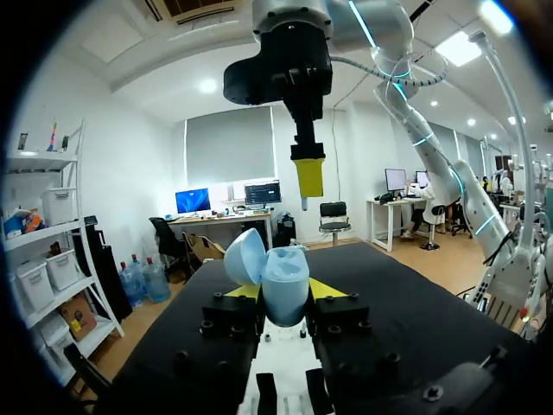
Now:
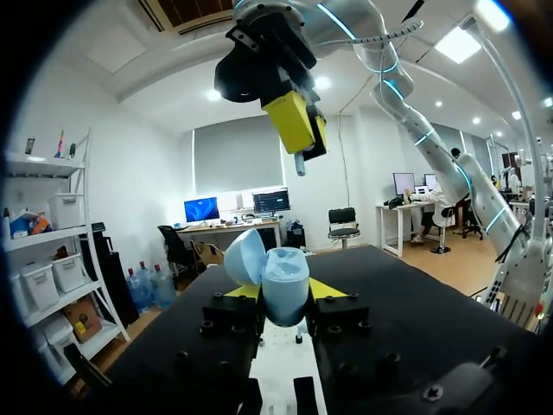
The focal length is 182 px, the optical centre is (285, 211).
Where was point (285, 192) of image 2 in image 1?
[276, 184]
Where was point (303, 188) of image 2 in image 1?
[294, 180]
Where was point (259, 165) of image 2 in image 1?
[251, 157]
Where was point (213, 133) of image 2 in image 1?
[206, 123]
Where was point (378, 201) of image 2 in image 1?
[368, 195]
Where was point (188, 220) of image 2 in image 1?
[179, 211]
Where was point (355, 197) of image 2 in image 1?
[346, 191]
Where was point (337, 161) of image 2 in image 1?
[329, 154]
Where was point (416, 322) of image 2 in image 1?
[408, 320]
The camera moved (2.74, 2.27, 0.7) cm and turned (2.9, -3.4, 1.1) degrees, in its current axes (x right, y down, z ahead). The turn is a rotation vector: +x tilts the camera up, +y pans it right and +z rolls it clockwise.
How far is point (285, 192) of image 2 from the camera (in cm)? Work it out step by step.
Same point in image 1: (276, 184)
Lens distortion: small
Corrected for the turn = (276, 184) rotated by (-2.9, 3.4, -1.1) degrees = (286, 193)
Disparity in x = 286 - 285 = 1 px, too small to triangulate
Depth by eye ≈ 249.8 cm
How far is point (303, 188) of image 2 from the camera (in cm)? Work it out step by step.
Same point in image 1: (294, 180)
Lens distortion: small
Corrected for the turn = (294, 180) rotated by (-2.9, 3.4, -1.1) degrees = (304, 189)
Disparity in x = 304 - 303 = 1 px, too small to triangulate
Depth by eye ≈ 280.1 cm
